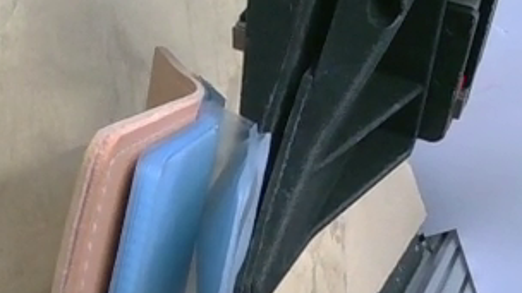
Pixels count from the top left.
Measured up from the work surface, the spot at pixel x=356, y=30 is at 126 mm.
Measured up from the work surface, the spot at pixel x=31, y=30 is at 0 mm.
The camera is 176 mm above the work surface.
